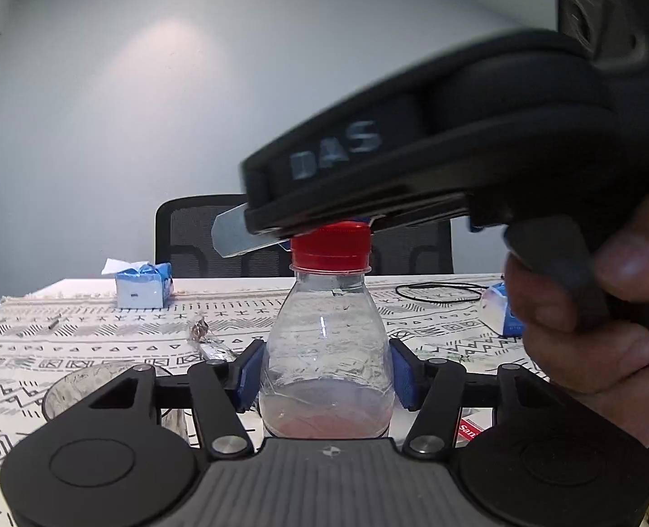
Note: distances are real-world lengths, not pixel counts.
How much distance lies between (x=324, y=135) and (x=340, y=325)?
0.230 feet

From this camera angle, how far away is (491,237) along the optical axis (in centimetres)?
199.2

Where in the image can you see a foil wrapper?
(205, 337)

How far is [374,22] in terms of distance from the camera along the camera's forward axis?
172.1 cm

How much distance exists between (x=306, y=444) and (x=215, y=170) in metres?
1.752

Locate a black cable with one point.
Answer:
[435, 293]

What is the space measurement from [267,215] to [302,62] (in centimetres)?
196.1

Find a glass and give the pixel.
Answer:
(78, 388)

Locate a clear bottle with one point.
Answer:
(327,350)

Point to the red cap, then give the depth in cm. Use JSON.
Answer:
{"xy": [330, 247], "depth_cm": 11.3}

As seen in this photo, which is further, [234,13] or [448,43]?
[448,43]

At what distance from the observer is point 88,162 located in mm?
1434

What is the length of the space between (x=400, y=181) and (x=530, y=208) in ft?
0.146

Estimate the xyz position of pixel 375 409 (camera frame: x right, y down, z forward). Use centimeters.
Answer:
(1.8, 5.3, 11.3)

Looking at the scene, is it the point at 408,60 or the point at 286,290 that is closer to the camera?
the point at 286,290

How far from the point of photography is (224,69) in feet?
5.157

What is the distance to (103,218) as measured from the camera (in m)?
1.494

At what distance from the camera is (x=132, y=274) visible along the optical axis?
0.576 m

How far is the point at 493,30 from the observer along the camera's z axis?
1931mm

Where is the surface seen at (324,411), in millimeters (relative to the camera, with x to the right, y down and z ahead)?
(0, 51, 109)

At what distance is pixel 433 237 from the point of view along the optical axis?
1.283 meters

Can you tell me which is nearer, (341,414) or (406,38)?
(341,414)
